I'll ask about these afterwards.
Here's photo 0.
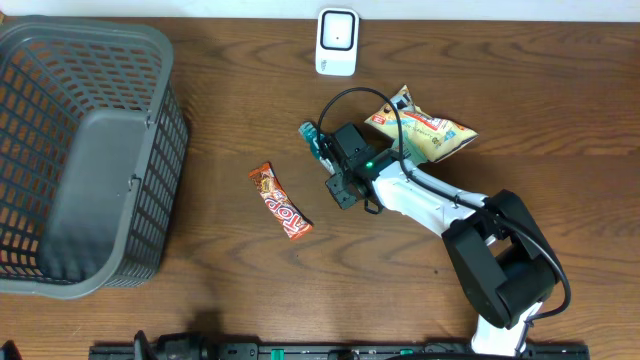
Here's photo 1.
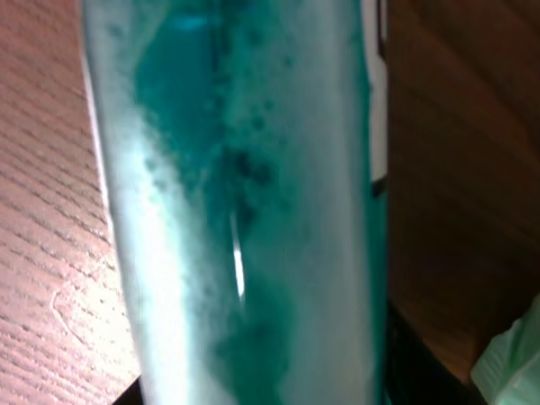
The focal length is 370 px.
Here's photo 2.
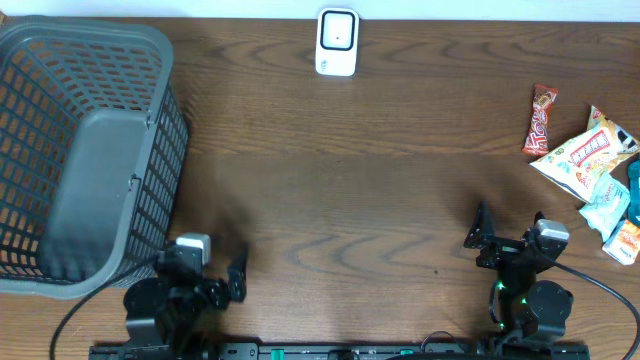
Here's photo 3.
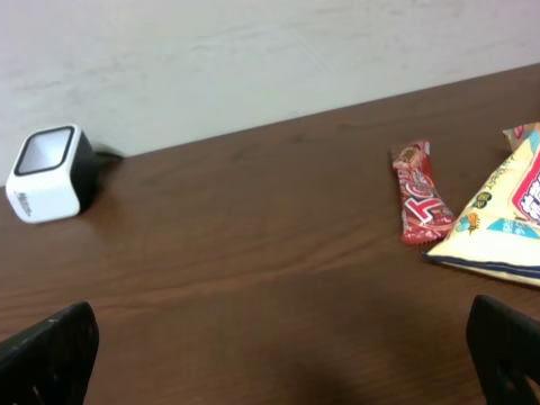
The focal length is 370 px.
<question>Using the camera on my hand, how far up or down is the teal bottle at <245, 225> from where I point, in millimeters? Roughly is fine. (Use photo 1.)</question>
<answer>up 44</answer>
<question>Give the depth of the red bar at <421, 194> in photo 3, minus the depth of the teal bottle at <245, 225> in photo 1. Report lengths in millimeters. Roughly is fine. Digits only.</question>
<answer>294</answer>
